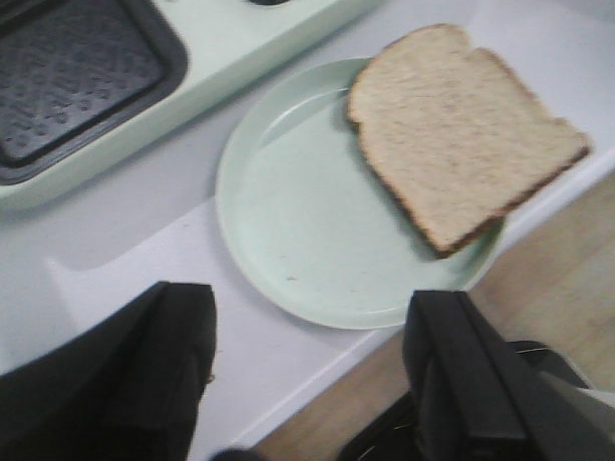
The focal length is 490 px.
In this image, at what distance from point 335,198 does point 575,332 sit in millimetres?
950

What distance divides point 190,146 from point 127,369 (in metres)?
0.28

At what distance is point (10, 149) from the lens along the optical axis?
0.953 ft

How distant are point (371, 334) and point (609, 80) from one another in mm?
257

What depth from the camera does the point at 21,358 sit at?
1.024 ft

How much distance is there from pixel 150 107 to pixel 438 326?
0.808 ft

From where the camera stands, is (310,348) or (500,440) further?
(310,348)

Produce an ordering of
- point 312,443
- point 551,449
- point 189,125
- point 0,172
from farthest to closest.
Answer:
1. point 312,443
2. point 189,125
3. point 0,172
4. point 551,449

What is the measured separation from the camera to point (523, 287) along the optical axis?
109.8 cm

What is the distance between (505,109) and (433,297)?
245mm

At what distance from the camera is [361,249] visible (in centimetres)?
32.0

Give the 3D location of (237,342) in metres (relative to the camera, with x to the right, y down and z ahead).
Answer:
(-0.043, 0.069, 0.309)

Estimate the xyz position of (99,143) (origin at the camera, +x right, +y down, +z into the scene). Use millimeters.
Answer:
(-121, -51, 289)

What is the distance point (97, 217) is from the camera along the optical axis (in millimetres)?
336

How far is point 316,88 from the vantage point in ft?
1.15

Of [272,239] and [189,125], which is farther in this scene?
[189,125]

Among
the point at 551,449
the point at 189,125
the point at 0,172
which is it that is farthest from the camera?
the point at 189,125

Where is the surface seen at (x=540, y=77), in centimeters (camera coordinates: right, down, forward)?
(17.3, -11.4, 36.1)

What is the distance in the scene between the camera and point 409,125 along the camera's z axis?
0.33 meters

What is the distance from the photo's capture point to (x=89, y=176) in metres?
0.32

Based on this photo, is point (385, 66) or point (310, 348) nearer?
point (310, 348)

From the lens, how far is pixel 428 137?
1.058 ft

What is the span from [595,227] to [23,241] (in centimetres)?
115.7
